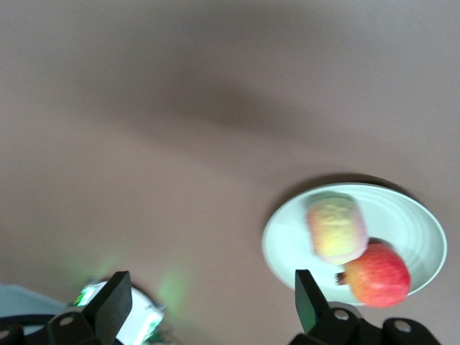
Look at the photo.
In this picture, the peach is left of the gripper or right? Tell me briefly.

The answer is right.

Distance from the end of the fingers to the red apple, please. Measure in m. Tell me briefly.

I estimate 0.260m.

How much more must the gripper move forward for its fingers to be level with the peach? Measure in m. Tell me briefly.

Roughly 0.143m ahead of the tips.

In 3D, how far are the fingertips from the pale green plate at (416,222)? Measure in m. Tell me briefly.

About 0.305m from the pale green plate.

